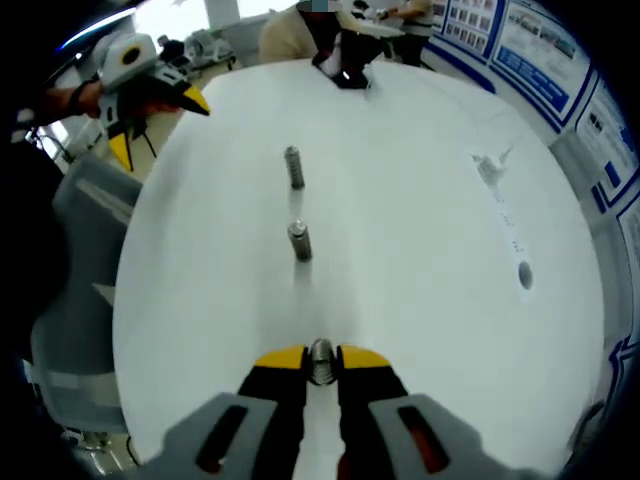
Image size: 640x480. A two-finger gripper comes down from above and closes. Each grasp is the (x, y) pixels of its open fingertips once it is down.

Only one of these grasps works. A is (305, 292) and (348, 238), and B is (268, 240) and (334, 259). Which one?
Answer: B

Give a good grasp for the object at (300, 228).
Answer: [[281, 250], [322, 240]]

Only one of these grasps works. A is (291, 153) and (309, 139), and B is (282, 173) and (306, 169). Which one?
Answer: B

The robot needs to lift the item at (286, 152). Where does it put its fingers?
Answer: [[284, 180], [304, 161]]

